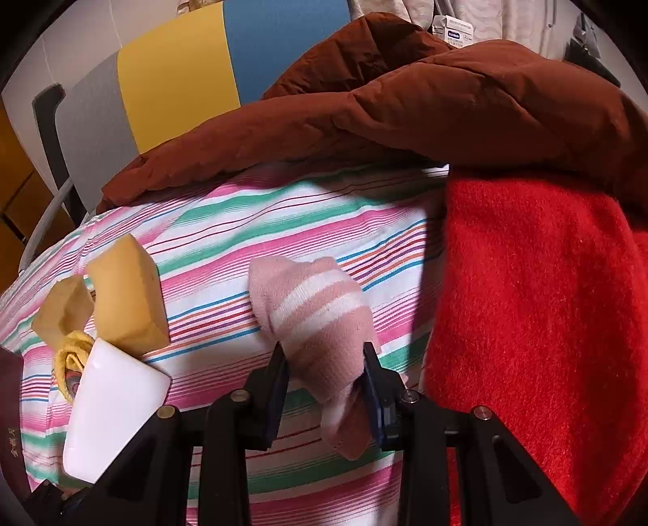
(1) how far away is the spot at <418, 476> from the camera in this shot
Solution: 4.2cm
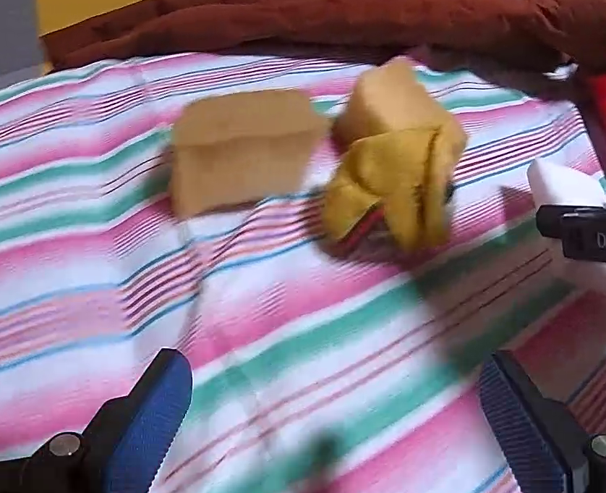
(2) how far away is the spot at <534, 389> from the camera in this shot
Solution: 8.8cm
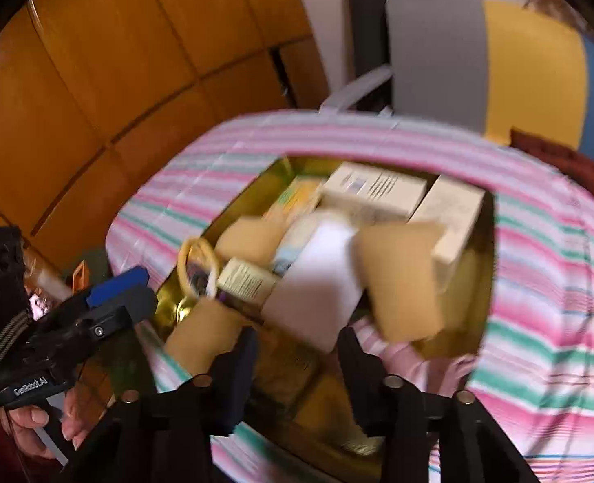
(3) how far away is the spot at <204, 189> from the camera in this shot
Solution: 44.3cm
